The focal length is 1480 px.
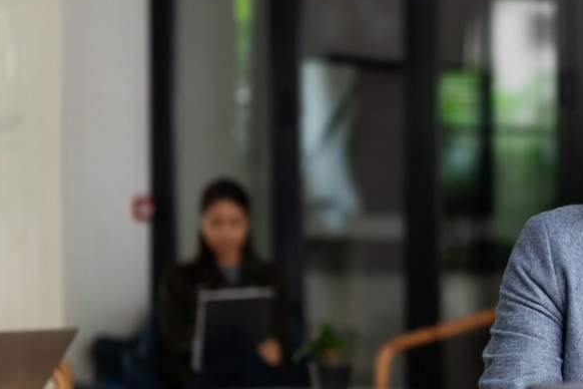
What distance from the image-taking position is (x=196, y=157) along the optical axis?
770 centimetres

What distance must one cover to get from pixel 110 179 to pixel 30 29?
85 cm

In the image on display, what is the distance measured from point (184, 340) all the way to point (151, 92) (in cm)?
197

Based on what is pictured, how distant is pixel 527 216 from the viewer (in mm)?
6364

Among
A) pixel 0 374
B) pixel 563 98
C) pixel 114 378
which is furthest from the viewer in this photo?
pixel 114 378

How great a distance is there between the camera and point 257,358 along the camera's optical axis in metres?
5.72

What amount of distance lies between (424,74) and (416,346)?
1.22 metres

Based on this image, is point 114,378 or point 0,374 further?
point 114,378

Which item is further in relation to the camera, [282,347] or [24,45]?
[24,45]

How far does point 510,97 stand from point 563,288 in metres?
4.22

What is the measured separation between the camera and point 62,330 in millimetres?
3550

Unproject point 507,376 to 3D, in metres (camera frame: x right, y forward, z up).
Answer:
(0.31, 2.09, -0.26)

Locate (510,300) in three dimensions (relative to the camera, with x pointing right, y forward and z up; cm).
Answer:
(33, 225, -16)

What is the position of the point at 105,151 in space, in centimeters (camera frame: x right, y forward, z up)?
(-94, 762, 21)

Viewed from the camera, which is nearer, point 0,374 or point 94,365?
point 0,374

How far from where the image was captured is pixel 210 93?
25.1 ft

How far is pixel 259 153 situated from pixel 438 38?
123cm

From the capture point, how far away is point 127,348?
7373 millimetres

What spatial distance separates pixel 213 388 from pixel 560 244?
359 cm

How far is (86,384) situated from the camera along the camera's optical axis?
7187 millimetres

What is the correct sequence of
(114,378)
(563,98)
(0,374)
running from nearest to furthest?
(0,374) < (563,98) < (114,378)

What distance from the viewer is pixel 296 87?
284 inches

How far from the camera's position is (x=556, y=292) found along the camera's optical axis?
7.36 feet
